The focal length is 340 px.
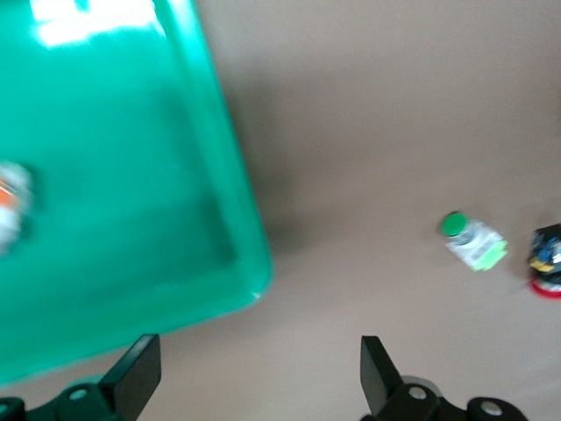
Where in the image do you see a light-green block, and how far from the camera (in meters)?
(493, 256), 0.324 meters

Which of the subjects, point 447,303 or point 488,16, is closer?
point 488,16

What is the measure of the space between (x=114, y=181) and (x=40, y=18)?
0.106m

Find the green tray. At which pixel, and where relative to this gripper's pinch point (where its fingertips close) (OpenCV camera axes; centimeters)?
[131,174], offset (-10.1, -9.1, 8.6)

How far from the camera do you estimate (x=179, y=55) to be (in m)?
0.215

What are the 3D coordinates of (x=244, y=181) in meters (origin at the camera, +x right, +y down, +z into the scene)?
(-0.027, -0.023, 0.240)

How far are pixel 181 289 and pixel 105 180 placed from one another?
0.365 ft

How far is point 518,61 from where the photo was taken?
27.6 centimetres

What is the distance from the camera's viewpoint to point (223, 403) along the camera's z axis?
1.221 ft

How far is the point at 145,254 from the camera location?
0.279 m

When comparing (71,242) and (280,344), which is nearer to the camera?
(71,242)

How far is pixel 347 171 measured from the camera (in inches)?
11.28

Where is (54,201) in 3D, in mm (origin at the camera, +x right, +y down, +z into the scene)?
(-167, -10, 246)

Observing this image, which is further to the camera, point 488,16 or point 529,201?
point 529,201

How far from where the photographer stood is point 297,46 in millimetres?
238

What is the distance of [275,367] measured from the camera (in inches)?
14.37

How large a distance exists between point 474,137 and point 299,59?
173 millimetres

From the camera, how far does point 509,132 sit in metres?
0.305

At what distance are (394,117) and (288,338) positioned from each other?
23.8cm
